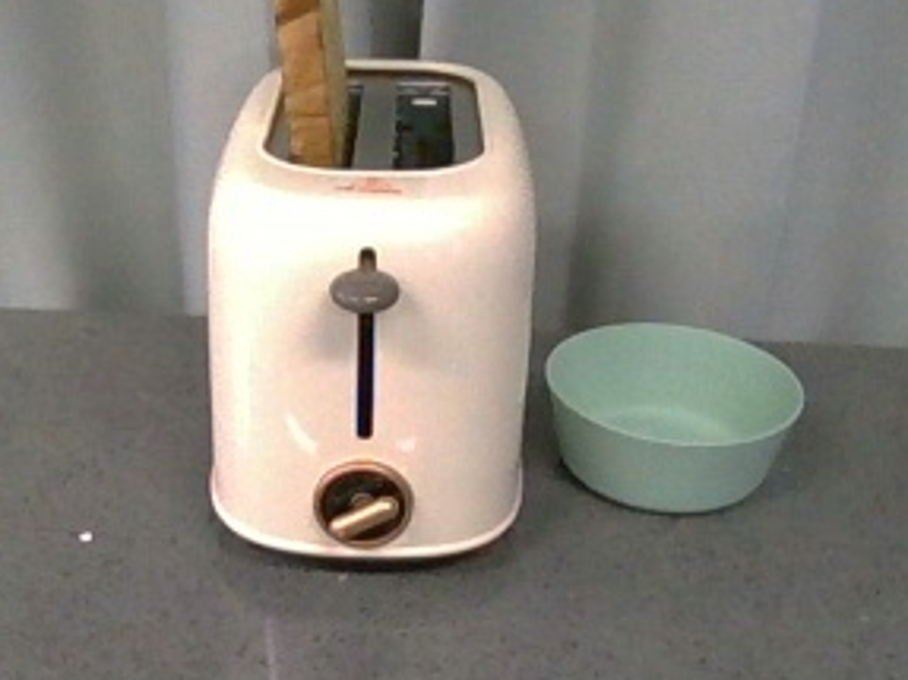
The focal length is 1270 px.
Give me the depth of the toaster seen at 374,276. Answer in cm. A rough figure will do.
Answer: 44 centimeters
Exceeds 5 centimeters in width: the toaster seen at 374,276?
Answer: yes
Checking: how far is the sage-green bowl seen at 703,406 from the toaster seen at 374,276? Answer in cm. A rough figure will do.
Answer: 26 centimeters
